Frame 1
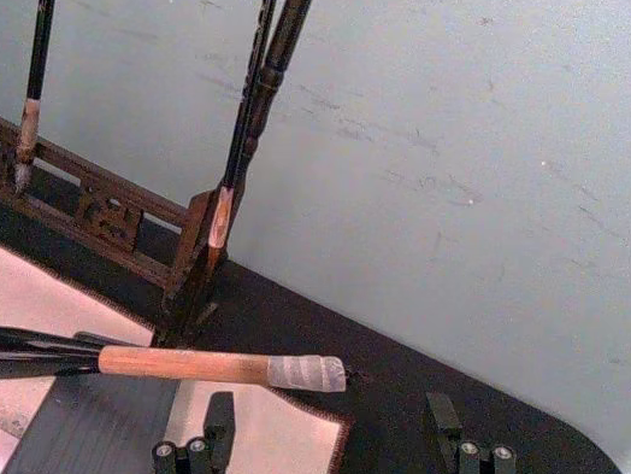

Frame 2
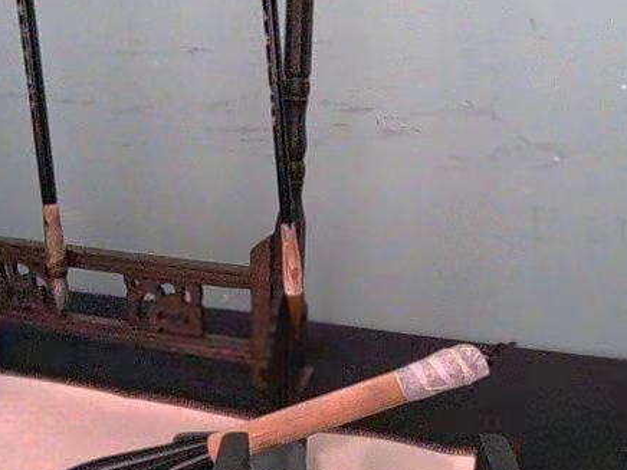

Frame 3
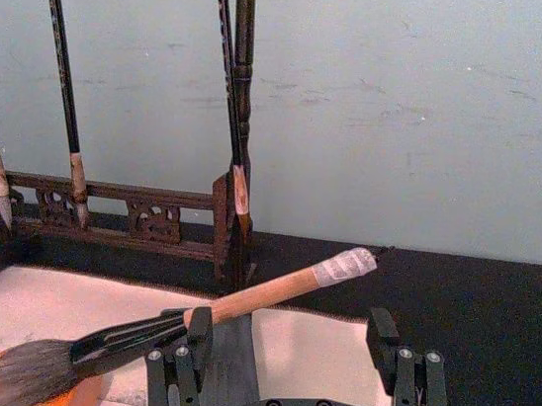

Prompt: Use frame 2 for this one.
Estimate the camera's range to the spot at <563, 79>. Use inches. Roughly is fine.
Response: About 16 inches

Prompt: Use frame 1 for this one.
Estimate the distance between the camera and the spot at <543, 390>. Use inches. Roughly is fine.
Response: About 18 inches

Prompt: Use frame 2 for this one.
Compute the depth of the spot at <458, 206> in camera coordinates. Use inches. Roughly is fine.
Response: About 17 inches

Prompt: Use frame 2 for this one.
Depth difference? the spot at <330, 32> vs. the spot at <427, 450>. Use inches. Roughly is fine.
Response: About 4 inches

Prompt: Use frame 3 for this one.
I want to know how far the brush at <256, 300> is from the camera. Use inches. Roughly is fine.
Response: About 9 inches

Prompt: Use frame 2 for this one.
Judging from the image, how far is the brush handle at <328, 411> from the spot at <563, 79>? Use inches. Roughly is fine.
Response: About 12 inches

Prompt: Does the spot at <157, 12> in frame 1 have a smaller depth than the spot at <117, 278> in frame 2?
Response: Yes

